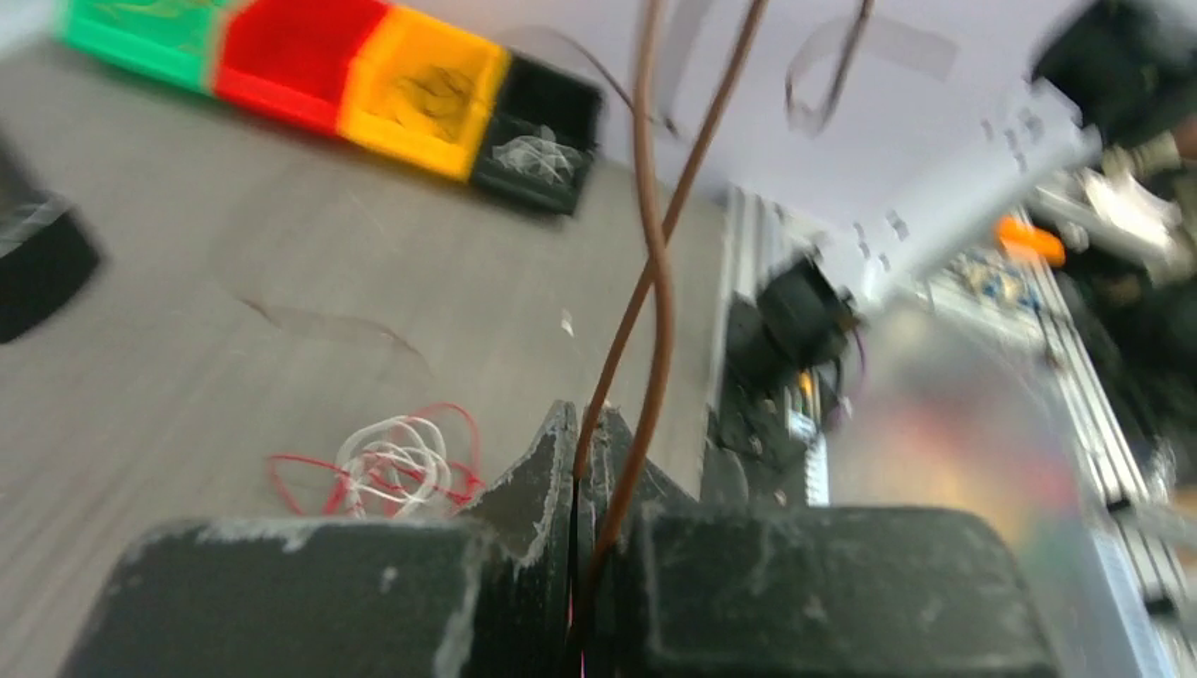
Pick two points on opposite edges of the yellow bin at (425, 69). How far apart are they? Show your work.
Real size ≈ 13.5 cm
Opposite edges: (350, 65), (490, 115)
Apparent size = √((490 − 350)² + (115 − 65)²) = 149 px
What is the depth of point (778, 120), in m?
0.749
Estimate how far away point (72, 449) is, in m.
0.378
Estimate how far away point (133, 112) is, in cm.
54.8
